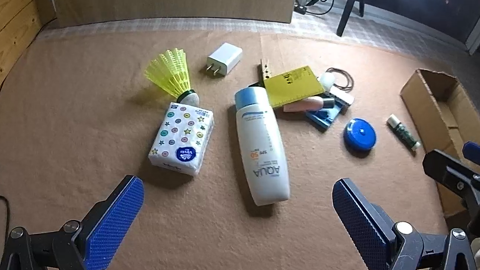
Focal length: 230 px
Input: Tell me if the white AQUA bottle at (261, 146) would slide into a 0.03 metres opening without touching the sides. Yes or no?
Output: No.
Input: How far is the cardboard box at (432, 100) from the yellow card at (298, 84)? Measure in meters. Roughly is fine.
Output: The distance is about 0.23 metres.
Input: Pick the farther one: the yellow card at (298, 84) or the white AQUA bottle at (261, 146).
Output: It would be the yellow card.
